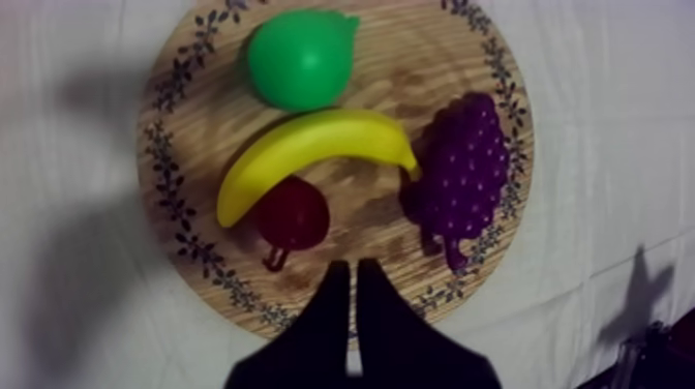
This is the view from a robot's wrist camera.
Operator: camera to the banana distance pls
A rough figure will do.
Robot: 263 mm
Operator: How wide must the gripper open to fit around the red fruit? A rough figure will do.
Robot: 50 mm
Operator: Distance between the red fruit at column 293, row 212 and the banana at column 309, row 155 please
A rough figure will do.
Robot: 39 mm
